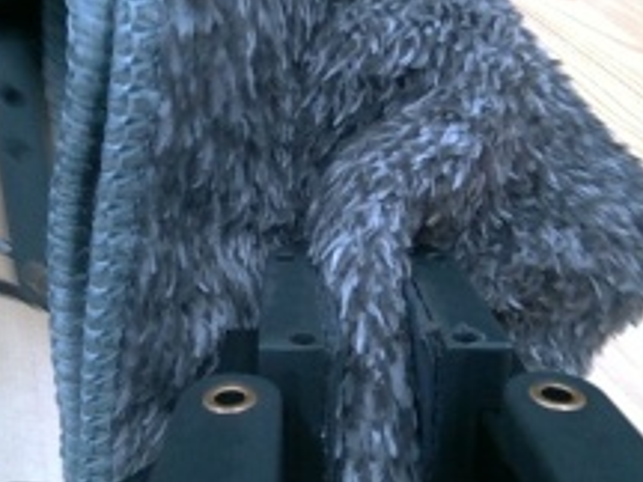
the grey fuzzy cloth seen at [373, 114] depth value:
4 in
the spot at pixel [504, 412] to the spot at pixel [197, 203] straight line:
2 in
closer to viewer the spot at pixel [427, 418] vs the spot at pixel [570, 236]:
the spot at pixel [427, 418]
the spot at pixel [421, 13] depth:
4 in
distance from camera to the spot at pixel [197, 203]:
3 in
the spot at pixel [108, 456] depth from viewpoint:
3 in
